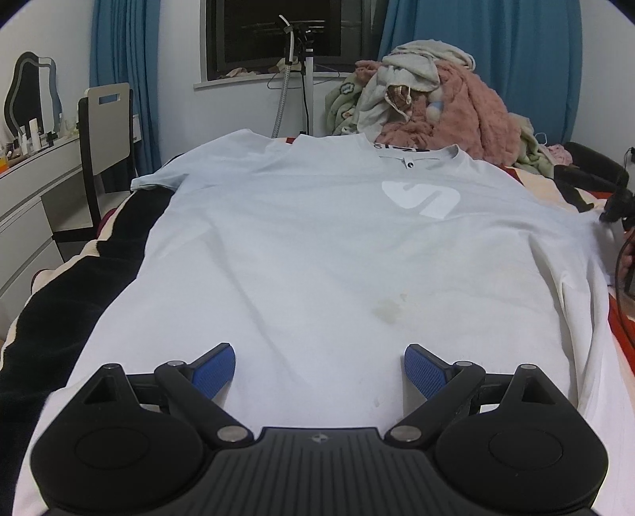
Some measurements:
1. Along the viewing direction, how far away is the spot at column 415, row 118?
1001 mm
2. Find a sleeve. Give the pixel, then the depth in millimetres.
column 570, row 238, 318 mm
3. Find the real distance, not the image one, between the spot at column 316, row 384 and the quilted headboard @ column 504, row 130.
not visible
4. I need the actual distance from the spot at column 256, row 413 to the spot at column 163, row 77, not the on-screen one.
1866 mm
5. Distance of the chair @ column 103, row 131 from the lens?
795 mm
